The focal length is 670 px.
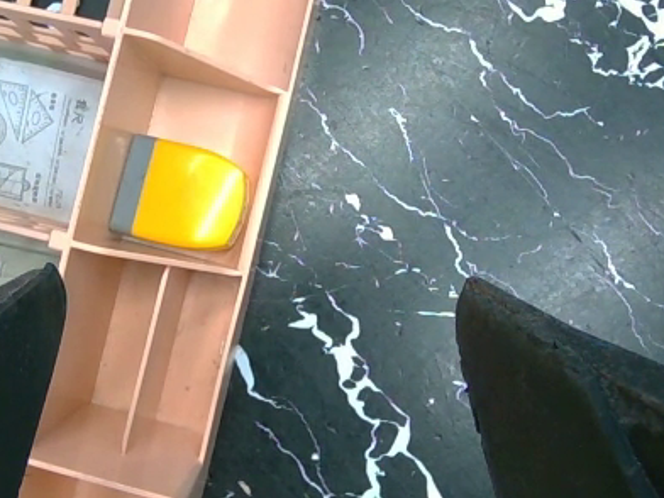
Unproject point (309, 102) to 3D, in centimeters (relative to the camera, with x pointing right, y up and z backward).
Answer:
(-1.1, 7.1, -32.0)

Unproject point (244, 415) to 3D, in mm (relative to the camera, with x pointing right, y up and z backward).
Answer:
(-42, -80, -323)

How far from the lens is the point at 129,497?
0.319 m

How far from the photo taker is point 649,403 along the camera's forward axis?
82 mm

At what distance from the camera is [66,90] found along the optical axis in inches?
11.78

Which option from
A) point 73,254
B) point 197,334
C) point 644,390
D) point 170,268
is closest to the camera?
point 644,390

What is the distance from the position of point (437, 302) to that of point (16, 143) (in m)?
0.215

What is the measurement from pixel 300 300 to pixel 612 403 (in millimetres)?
239

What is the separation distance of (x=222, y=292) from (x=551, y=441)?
22.1cm

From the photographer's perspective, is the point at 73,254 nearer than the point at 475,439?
Yes

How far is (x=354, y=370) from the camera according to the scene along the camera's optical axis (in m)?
0.323

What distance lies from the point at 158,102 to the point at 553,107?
7.31 inches

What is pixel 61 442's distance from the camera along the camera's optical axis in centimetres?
25.4

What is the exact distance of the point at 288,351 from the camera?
322mm

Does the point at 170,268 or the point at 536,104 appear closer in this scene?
the point at 170,268

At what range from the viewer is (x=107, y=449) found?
259 mm

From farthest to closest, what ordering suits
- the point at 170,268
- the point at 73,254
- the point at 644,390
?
the point at 170,268
the point at 73,254
the point at 644,390

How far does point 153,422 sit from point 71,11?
204 mm

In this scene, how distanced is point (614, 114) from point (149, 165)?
0.217m

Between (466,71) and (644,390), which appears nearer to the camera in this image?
(644,390)

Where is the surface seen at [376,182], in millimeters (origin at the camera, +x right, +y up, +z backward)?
(21, 32, -322)

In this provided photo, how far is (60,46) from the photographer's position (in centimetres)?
27.8

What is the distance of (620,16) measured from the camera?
1.059 feet
